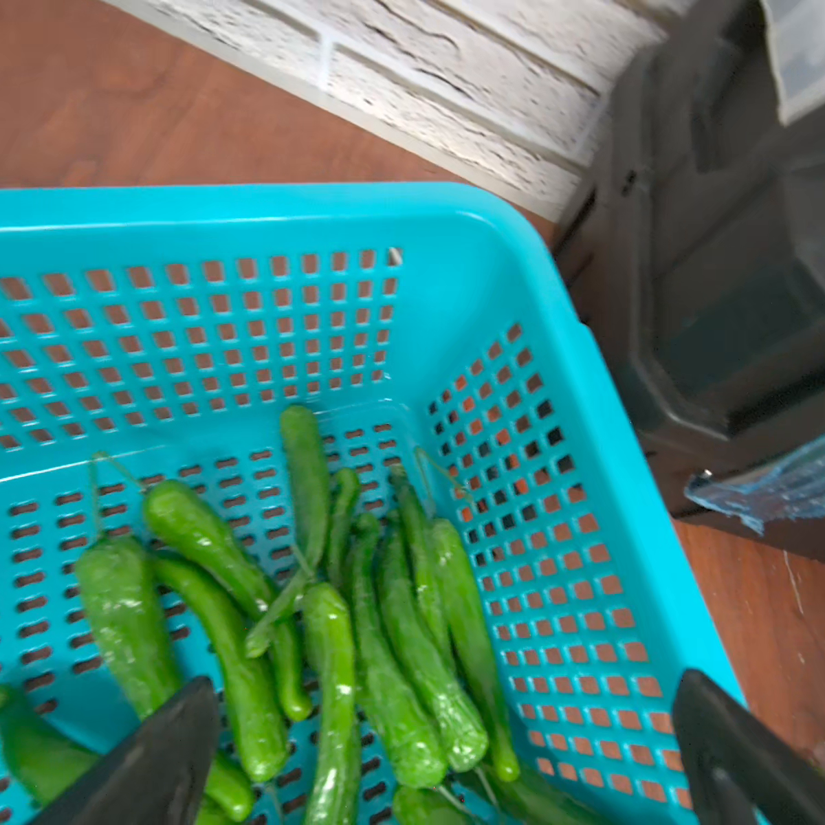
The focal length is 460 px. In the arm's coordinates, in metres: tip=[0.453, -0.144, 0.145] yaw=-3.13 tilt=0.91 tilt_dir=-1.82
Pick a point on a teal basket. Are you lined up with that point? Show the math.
Teal basket: at (230, 208)
Spot straight below the gripper: (380, 661)
Error right in the image ~ -0.065 m
Error up in the image ~ 0.122 m
Image right, in the arm's axes = (cos(yaw), sin(yaw)) = (cos(-3.13), sin(-3.13)) = (-1.000, -0.012)
Image up, in the arm's axes = (-sin(yaw), cos(yaw)) = (0.012, -1.000)
Move = error right * image right + error up * image up = -0.065 * (-1.000, -0.012) + 0.122 * (0.012, -1.000) = (0.066, -0.121) m
Goal = tip + move = (0.453, -0.144) + (0.066, -0.121) = (0.519, -0.265) m
Length of the move = sqrt(0.066**2 + (-0.121)**2) = 0.138 m
Lined up (within 0.02 m)? 0.138 >= 0.02, so no
